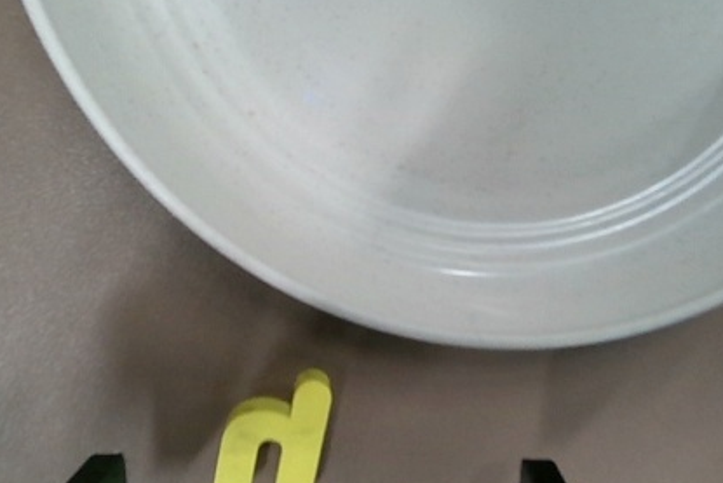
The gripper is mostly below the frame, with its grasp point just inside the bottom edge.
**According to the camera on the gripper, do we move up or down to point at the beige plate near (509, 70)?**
up

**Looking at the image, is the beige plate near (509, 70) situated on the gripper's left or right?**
right

